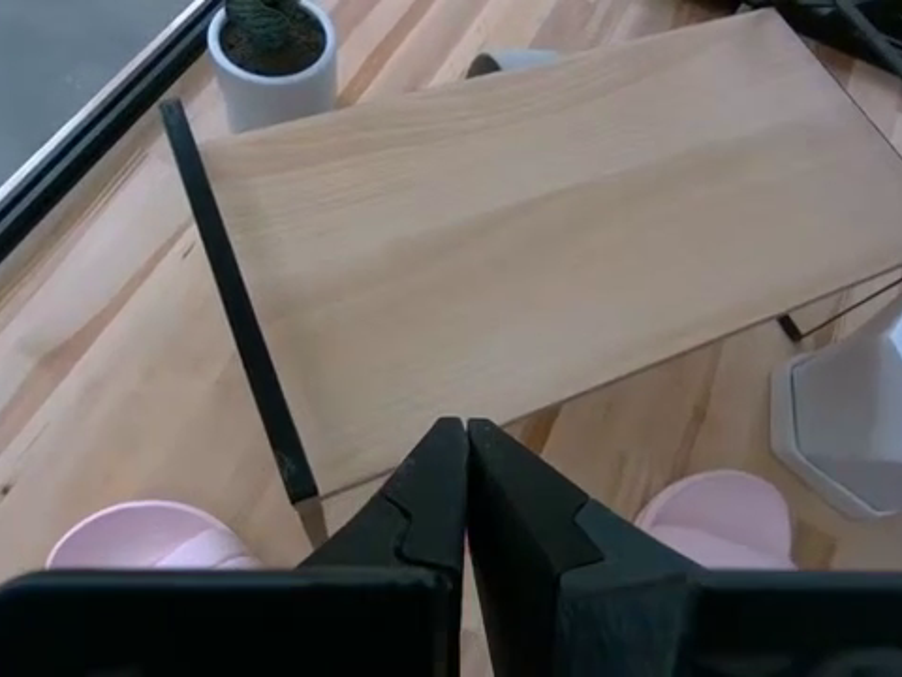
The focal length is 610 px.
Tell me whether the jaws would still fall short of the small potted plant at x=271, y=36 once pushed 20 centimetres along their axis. Yes
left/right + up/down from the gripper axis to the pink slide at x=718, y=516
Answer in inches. right: 7.4, down: 7.4
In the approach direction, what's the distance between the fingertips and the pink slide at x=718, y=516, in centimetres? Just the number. 24.1
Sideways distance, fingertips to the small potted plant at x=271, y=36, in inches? left: 4.6
